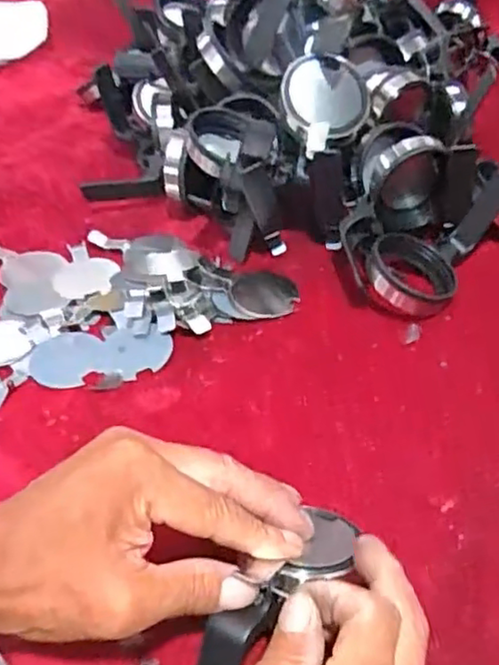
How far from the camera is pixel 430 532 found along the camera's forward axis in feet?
1.145

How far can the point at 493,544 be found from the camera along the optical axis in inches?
13.32

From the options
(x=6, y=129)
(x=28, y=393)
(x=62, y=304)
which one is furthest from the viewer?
(x=6, y=129)

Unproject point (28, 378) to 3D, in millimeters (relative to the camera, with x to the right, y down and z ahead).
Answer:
(-162, 39, 503)

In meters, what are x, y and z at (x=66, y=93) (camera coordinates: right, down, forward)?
(-0.219, -0.285, 0.895)

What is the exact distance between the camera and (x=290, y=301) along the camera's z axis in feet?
1.738

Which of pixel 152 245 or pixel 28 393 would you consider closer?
pixel 28 393

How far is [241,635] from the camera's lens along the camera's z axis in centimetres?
27.0

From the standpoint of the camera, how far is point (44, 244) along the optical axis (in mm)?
652

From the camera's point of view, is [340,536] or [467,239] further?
[467,239]

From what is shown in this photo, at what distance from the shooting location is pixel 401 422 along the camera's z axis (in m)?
0.421

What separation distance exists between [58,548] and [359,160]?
1.389ft

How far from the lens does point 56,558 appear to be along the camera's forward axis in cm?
25.3

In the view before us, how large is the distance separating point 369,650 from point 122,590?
0.102m

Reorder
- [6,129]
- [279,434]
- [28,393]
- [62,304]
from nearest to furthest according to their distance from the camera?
[279,434], [28,393], [62,304], [6,129]

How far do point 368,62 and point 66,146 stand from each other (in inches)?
14.49

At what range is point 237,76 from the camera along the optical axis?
2.108 ft

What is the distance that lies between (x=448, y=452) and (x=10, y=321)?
1.207ft

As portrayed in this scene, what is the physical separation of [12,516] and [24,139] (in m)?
0.650

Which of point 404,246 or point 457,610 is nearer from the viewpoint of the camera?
point 457,610

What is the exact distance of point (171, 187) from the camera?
0.634 m

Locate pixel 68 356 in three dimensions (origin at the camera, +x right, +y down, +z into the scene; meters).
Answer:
(-0.137, 0.023, 0.519)

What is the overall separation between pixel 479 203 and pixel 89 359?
1.106 ft
